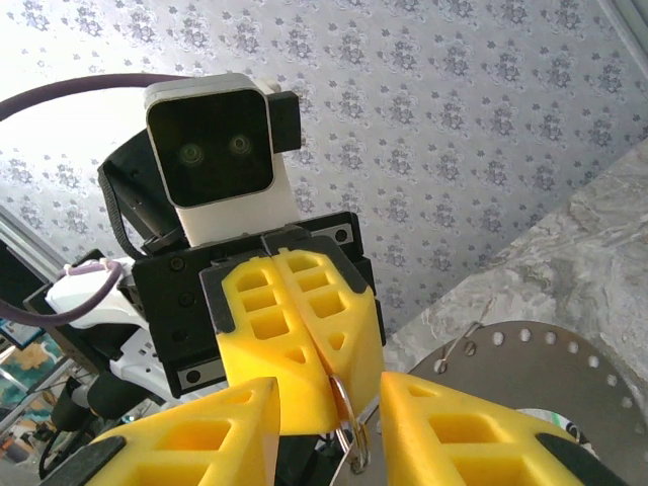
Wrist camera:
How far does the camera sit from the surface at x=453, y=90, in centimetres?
Approximately 66.6 centimetres.
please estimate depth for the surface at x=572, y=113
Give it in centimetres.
Approximately 67.2 centimetres.
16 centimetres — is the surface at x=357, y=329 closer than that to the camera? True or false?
True.
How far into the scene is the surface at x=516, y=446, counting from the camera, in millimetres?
Approximately 60 millimetres.
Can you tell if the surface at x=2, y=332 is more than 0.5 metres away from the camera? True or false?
True.
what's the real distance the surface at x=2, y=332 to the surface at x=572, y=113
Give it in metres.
Approximately 1.176 metres.
